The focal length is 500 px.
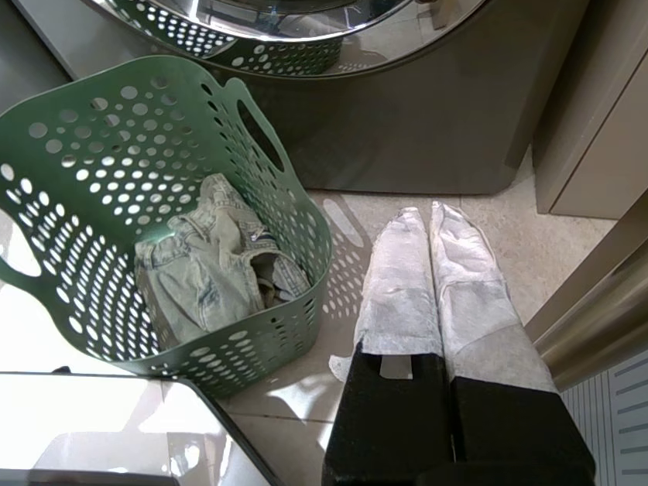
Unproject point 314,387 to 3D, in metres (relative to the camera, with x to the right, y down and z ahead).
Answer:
(-0.011, 0.215, 0.760)

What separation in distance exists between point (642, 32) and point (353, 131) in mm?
372

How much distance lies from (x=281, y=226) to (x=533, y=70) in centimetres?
40.8

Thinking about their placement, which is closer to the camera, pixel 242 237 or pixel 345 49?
pixel 345 49

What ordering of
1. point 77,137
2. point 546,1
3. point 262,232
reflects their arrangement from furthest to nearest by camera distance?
1. point 262,232
2. point 77,137
3. point 546,1

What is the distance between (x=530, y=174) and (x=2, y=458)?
823mm

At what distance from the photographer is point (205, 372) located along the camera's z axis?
2.032 ft

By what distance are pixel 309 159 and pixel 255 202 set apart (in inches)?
4.38

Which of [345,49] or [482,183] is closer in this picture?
[345,49]

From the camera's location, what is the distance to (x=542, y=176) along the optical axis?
79.3 cm

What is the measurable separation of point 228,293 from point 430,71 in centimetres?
43.0

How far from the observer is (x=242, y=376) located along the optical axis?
0.690m

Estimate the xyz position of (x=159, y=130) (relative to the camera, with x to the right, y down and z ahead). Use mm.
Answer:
(-226, -159, 737)

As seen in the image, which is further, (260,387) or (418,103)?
(260,387)

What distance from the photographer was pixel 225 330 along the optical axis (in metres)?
0.537

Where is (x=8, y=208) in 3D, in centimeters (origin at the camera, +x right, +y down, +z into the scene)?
(-34.3, -3.8, 59.7)

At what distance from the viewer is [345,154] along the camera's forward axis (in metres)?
0.766

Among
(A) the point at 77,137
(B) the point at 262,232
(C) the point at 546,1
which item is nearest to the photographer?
(C) the point at 546,1

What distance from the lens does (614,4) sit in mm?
516

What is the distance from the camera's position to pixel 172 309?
793mm

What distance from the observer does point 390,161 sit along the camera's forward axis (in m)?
0.770

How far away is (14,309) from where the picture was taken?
0.872 m

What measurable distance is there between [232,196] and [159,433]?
0.418 meters
